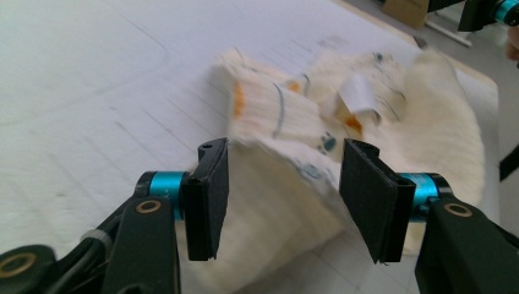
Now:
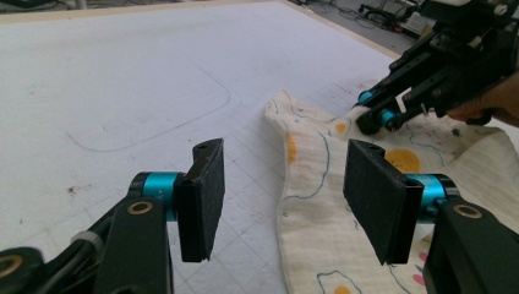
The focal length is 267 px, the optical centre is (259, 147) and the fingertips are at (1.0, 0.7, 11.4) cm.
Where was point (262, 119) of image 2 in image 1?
[206, 81]
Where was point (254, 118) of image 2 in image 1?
[196, 80]
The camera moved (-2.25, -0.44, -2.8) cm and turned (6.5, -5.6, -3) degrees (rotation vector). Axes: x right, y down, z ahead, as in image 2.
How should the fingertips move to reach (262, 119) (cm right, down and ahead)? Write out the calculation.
Match in image 1: (206, 81)
Lens distortion: small
Without the rotation = (206, 81) rotated by (-6.5, 5.6, 3) degrees = (236, 111)
Parallax in x = 236 - 262 = -26 px
Pixels from centre = 236 - 259 = -23 px
Depth = (focal length * move right - pixels from centre * move ahead) / parallax = (267 * (-2.25) - (-23) * (-2.8)) / (-26) = (-600.75 - 64.4) / (-26) = -665.15 / (-26) = 25.6 cm
Right of the camera = (x - centre x) * depth / focal length = (262 - 259) * 25.6 / 267 = 0.3 cm
Down from the camera = (y - centre y) * depth / focal length = (119 - 147) * 25.6 / 267 = -2.7 cm
Offset = (right, down, depth) - fingertips = (0.3, -2.7, 25.6) - (1.0, 0.7, 11.4) = (-0.7, -3.4, 14.2) cm
Between the fingers? no
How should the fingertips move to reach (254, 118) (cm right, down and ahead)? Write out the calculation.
Match in image 1: (196, 80)
Lens distortion: small
Without the rotation = (196, 80) rotated by (-6.5, 5.6, 3) degrees = (227, 110)
Parallax in x = 227 - 254 = -27 px
Pixels from centre = 227 - 259 = -32 px
Depth = (focal length * move right - pixels from centre * move ahead) / parallax = (267 * (-2.25) - (-32) * (-2.8)) / (-27) = (-600.75 - 89.6) / (-27) = -690.35 / (-27) = 25.6 cm
Right of the camera = (x - centre x) * depth / focal length = (254 - 259) * 25.6 / 267 = -0.5 cm
Down from the camera = (y - centre y) * depth / focal length = (118 - 147) * 25.6 / 267 = -2.8 cm
Offset = (right, down, depth) - fingertips = (-0.5, -2.8, 25.6) - (1.0, 0.7, 11.4) = (-1.5, -3.5, 14.2) cm
Between the fingers? no
